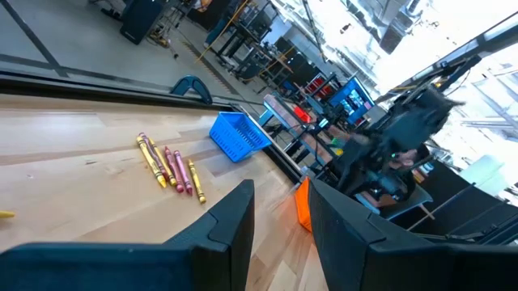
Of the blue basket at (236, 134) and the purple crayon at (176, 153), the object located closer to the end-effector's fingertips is the purple crayon.
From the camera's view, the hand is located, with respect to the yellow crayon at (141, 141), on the right.
